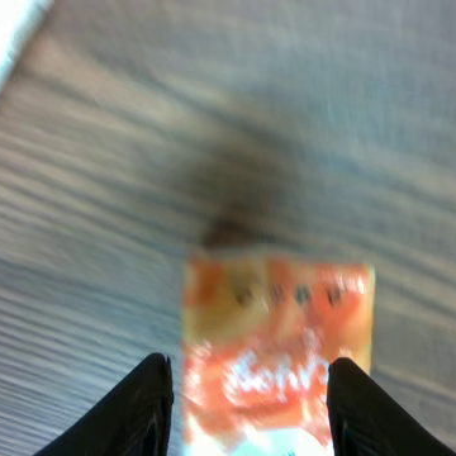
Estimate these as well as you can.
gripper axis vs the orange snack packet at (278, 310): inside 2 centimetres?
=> Yes.
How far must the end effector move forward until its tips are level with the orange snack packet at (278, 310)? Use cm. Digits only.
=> 1.8
